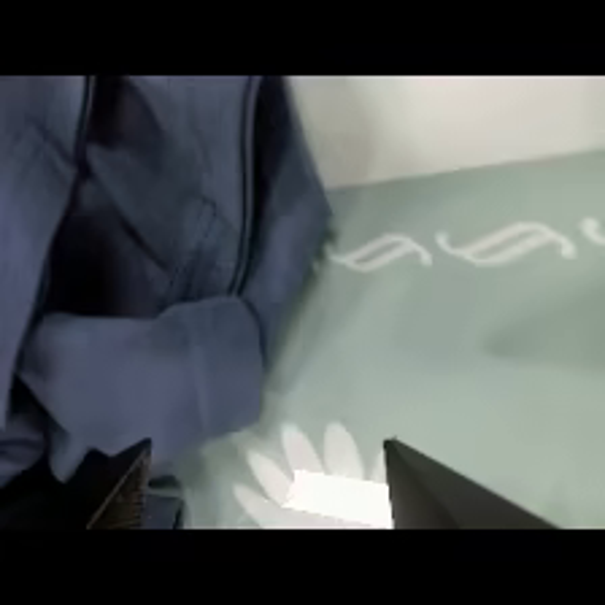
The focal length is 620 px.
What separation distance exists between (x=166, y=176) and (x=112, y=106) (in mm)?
33

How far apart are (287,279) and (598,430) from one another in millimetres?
100

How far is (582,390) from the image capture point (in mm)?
161

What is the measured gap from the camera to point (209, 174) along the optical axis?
0.209 metres

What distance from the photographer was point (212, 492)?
271 millimetres

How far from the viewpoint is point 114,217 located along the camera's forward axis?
241 millimetres

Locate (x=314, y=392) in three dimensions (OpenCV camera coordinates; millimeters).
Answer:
(18, 20, 216)

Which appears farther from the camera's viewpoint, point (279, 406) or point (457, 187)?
point (279, 406)

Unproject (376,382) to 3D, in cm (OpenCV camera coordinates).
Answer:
(3.7, 1.5, 19.9)

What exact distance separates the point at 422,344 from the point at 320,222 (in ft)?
0.158

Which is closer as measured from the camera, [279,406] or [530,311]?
[530,311]

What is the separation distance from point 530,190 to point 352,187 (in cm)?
5.0

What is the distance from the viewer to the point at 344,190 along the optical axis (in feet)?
0.602

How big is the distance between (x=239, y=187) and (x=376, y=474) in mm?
107

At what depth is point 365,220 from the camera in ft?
0.598

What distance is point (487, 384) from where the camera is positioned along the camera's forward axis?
0.577 feet

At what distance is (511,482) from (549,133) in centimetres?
9.7

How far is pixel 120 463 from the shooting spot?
0.563 ft

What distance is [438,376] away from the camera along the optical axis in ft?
0.605

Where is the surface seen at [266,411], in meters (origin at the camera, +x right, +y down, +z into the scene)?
(0.001, 0.029, 0.234)
